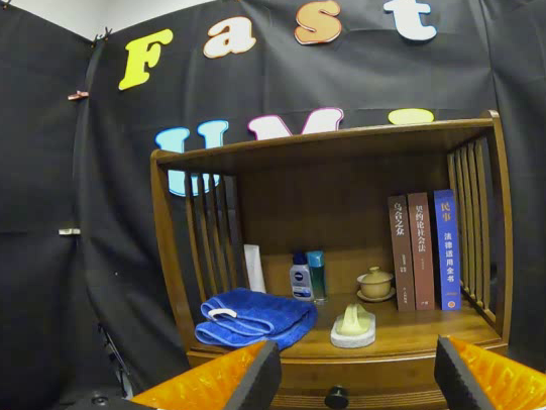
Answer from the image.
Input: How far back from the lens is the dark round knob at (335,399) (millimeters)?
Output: 425
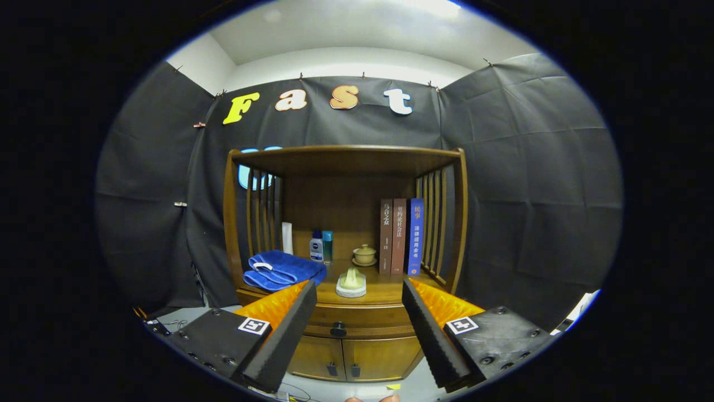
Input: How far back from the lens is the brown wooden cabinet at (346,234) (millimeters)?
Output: 694
